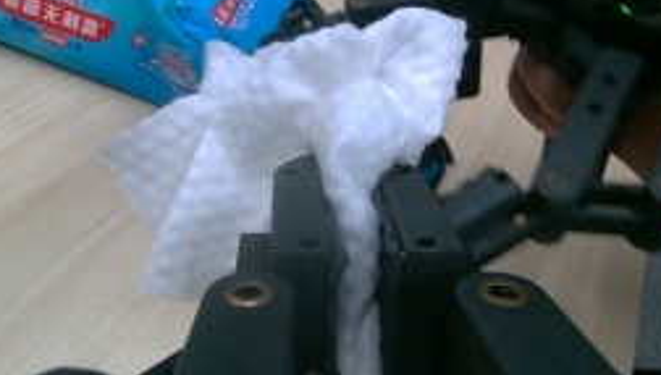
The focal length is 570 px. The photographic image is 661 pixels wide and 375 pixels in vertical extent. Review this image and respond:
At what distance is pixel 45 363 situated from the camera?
0.631ft

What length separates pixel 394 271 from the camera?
7.9 cm

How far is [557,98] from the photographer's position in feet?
0.588

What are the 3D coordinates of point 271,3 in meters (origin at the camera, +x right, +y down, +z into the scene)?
(-0.034, -0.104, 0.315)

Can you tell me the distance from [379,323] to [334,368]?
0.011 m

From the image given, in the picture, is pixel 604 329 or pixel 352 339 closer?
pixel 352 339

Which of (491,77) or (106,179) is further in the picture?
(491,77)

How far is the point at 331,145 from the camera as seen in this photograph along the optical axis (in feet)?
0.305

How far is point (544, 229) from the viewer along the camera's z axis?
5.16 inches

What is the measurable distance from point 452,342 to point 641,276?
0.289 m

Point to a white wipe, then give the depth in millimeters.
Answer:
(310, 135), 100 millimeters

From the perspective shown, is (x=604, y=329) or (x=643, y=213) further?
(x=604, y=329)

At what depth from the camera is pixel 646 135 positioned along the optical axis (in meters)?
0.162

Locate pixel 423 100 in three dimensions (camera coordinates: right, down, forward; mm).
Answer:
(17, -16, 104)

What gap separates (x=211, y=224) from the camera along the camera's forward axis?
111 mm

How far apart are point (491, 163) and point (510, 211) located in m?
0.222

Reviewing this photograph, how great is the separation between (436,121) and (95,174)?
0.189 m

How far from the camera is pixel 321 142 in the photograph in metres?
0.096
